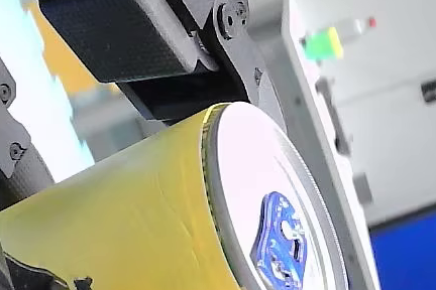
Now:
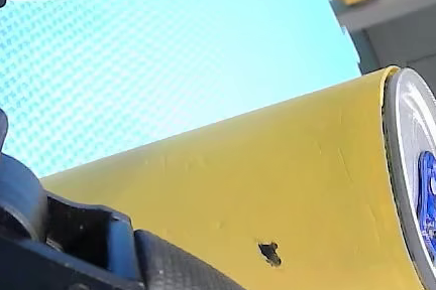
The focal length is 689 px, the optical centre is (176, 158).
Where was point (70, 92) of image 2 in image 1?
out of view
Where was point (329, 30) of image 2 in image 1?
[33, 75]
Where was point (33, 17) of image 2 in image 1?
out of view
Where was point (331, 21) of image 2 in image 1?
[38, 67]
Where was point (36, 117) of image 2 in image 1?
out of view
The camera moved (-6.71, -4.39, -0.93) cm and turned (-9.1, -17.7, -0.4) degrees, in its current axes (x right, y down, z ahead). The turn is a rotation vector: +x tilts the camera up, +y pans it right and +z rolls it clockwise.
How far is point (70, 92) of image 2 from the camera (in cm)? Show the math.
Same point in image 1: out of view, so can't triangulate
Estimated depth: about 25.5 cm
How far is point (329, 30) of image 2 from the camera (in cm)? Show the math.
Same point in image 1: (33, 75)
Lens distortion: too large to triangulate
Estimated depth: about 50.1 cm
